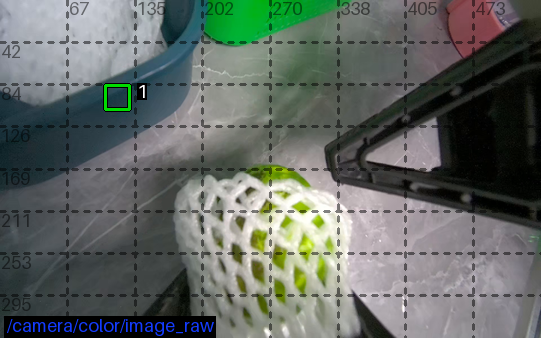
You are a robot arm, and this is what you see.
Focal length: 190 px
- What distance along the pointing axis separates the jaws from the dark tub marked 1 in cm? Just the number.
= 1.8
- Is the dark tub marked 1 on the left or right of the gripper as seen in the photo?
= left
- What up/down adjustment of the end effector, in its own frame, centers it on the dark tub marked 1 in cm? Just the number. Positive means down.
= -7.8
